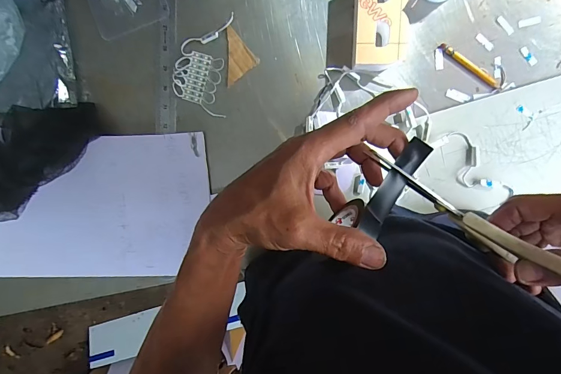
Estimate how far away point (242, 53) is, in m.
0.446
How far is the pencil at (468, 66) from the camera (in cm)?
42.5
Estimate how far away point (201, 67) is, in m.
0.443
